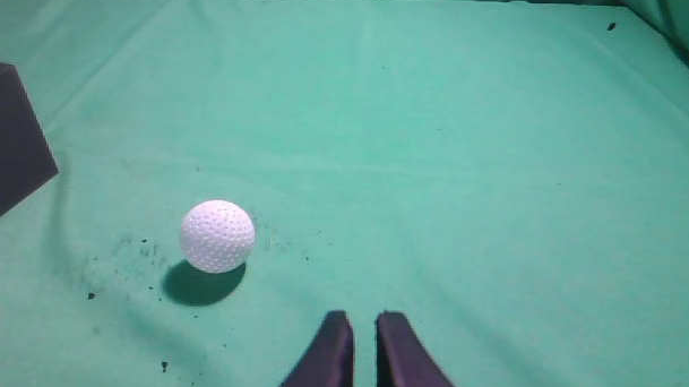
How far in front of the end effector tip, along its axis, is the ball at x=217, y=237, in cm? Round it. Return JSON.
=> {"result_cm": 15}
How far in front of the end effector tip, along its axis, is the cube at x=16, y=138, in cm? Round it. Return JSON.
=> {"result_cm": 23}
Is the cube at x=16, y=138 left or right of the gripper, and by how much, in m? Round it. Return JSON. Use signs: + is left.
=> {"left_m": 0.20}
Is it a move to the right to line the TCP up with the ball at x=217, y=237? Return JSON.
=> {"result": false}
